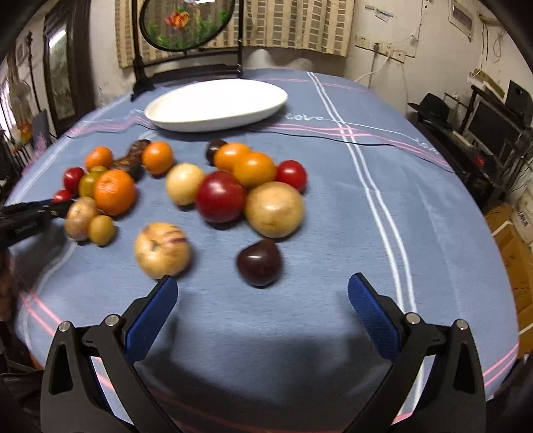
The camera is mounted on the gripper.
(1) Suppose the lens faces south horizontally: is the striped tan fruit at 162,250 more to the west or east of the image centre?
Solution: east
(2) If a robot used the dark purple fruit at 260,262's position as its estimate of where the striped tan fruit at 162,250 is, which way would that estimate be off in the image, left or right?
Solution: right
